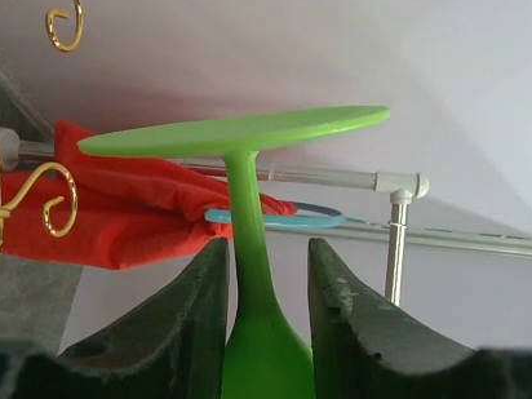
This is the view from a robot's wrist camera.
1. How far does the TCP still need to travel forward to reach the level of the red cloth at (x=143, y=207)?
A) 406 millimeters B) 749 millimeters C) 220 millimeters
C
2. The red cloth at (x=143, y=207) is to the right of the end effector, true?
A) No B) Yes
A
